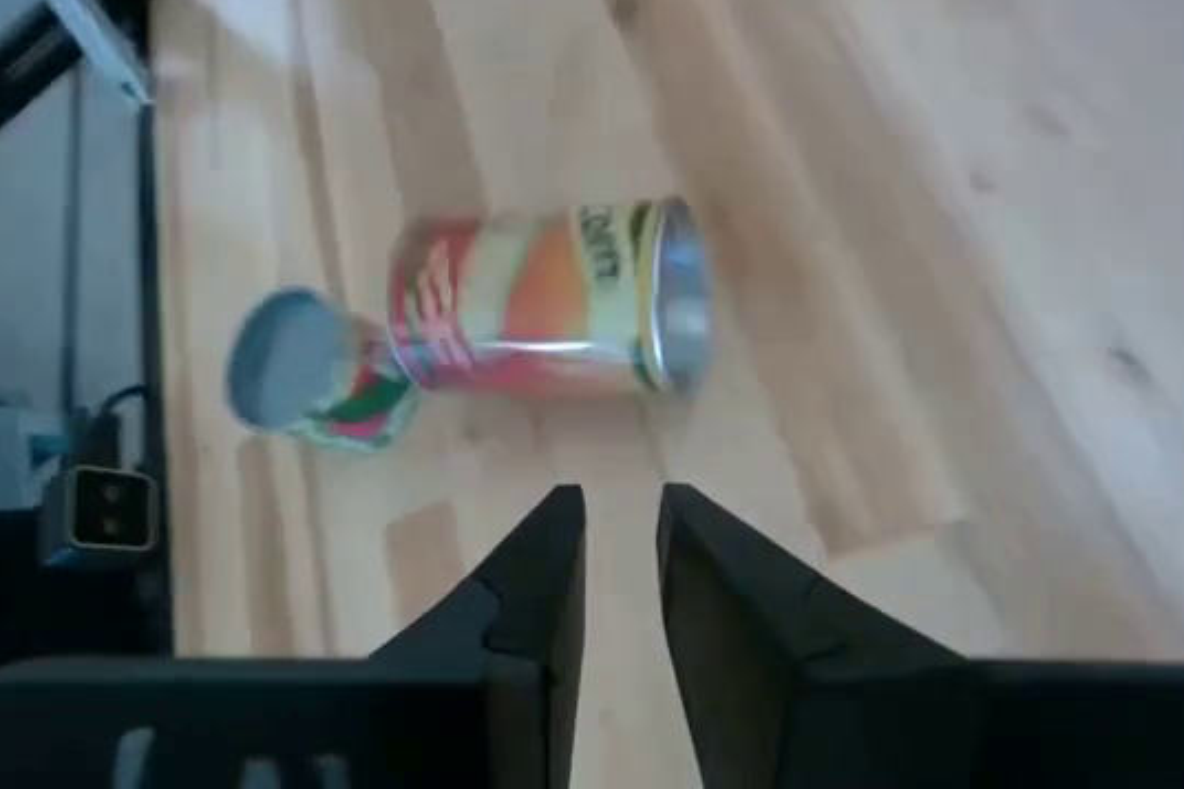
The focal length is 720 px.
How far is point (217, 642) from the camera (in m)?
0.355
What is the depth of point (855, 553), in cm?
23.3
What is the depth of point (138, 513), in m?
0.375
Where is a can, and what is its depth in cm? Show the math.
Location: (548, 306)
Endpoints: (547, 218), (552, 395)
Size in pixels = √((552 − 547)² + (395 − 218)²) = 177 px
Physical size ≈ 5.9 cm
Depth = focal length × physical size ÷ size in pixels = 720 × 5.9 ÷ 177 = 24.0 cm
